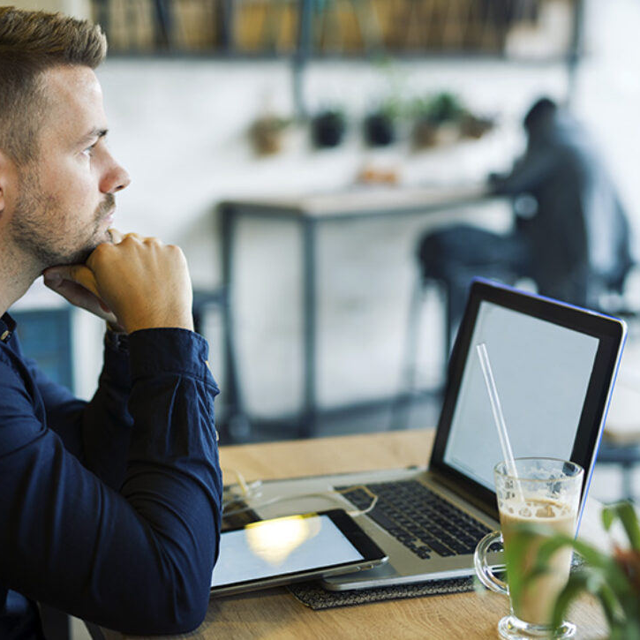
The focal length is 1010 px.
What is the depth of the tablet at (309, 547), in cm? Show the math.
Edge pixels: (210, 583), (385, 553)
True span ≈ 19.9 cm
Apparent span = √((385 − 210)² + (583 − 553)²) = 178 px
Depth = focal length × true span / apparent span = 1010 × 19.9 / 178 = 112.9 cm
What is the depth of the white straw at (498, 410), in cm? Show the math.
Edge pixels: (481, 344), (513, 477)
True span ≈ 15.0 cm
Apparent span = √((513 − 481)² + (477 − 344)²) = 137 px
Depth = focal length × true span / apparent span = 1010 × 15.0 / 137 = 110.6 cm
